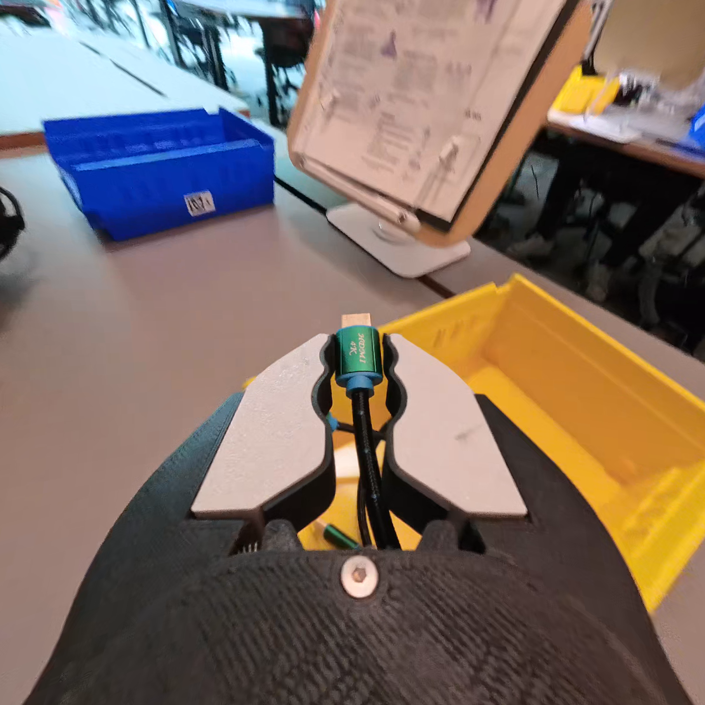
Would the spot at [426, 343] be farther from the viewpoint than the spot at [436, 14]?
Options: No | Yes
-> No
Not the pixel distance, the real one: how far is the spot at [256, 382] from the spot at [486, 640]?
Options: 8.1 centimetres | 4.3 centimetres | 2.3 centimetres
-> 8.1 centimetres
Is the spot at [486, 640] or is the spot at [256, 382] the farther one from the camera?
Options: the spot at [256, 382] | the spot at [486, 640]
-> the spot at [256, 382]
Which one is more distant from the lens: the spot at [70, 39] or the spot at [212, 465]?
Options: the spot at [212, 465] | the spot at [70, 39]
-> the spot at [70, 39]
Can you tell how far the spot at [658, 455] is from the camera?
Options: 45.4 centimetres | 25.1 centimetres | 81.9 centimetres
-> 25.1 centimetres
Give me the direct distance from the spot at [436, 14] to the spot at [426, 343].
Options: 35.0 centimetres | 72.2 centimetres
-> 35.0 centimetres
